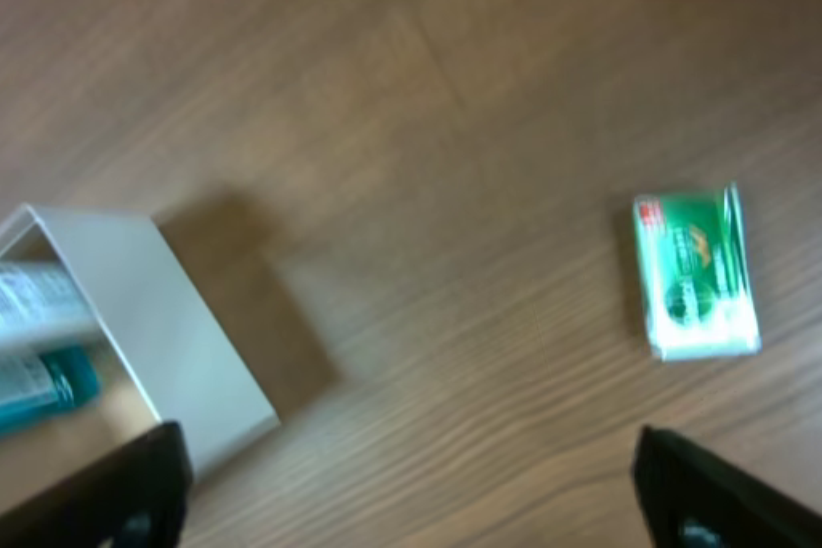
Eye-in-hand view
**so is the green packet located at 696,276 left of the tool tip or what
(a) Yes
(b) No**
(b)

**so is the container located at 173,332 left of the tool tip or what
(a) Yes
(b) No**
(a)

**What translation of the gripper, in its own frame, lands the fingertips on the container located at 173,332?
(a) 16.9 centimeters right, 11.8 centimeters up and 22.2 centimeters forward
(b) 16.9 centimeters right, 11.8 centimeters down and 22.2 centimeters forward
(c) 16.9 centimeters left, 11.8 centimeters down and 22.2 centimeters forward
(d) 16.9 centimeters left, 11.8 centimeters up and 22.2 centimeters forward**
(c)

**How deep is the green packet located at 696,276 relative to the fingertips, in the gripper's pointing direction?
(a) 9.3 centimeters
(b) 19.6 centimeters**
(b)

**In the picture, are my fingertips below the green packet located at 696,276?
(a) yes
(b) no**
(a)

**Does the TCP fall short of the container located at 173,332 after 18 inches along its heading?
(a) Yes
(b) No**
(b)

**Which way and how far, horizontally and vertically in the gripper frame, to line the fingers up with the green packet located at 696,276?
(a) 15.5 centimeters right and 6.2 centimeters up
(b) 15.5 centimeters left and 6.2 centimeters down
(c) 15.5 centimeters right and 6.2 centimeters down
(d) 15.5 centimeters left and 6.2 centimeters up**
(c)

